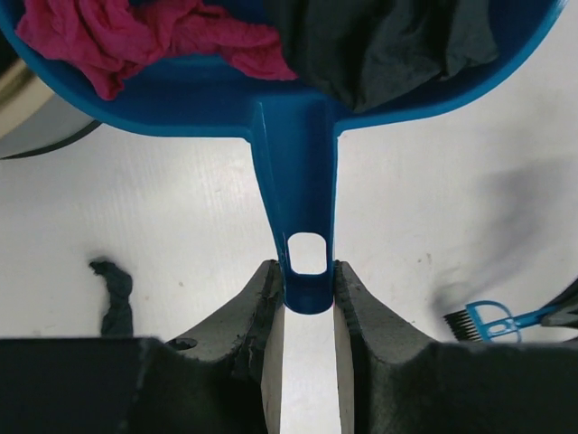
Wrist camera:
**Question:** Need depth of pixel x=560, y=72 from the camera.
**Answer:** 54.0 cm

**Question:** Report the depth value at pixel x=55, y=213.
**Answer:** 36.1 cm

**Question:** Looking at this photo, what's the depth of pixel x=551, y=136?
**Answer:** 56.1 cm

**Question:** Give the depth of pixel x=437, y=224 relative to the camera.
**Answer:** 52.0 cm

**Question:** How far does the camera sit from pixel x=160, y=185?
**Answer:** 38.6 cm

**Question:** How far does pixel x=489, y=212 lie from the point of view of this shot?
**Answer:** 55.0 cm

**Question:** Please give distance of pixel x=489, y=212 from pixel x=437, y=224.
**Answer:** 9.6 cm

